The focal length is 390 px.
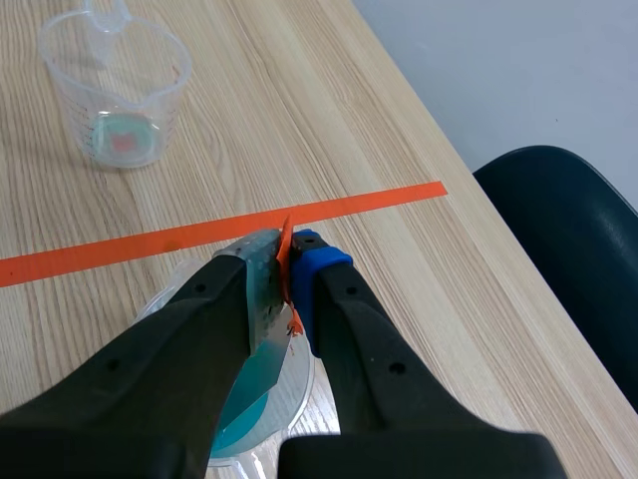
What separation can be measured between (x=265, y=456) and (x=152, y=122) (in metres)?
0.242

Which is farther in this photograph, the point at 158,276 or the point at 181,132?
the point at 181,132

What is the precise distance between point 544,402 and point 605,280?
177mm

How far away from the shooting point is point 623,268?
0.440m

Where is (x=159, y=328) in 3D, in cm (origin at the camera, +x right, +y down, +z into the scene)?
(-3.1, 1.7, 7.3)

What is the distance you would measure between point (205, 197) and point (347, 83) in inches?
10.54

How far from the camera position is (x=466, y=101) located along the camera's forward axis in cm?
97.3

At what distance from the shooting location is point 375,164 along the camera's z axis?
0.445 m

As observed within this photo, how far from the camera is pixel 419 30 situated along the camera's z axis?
0.855m

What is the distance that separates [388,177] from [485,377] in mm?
228

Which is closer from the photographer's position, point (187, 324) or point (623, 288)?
point (187, 324)

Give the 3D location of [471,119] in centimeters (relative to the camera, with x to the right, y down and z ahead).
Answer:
(38.0, -30.8, 101.4)

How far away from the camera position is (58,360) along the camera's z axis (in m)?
0.239

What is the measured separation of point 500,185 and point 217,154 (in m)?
0.369

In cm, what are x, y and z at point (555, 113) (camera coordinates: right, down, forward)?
(57.1, -30.8, 95.6)

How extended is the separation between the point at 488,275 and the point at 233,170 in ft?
0.953

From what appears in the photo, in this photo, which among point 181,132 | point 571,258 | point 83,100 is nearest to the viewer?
point 83,100

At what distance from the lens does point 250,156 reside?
0.381m

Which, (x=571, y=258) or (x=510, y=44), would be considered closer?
(x=571, y=258)

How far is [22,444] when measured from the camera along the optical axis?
43 millimetres

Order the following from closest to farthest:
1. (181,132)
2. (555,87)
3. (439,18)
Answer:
1. (181,132)
2. (439,18)
3. (555,87)

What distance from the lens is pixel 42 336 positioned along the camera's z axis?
9.53 inches

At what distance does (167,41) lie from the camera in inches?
11.73
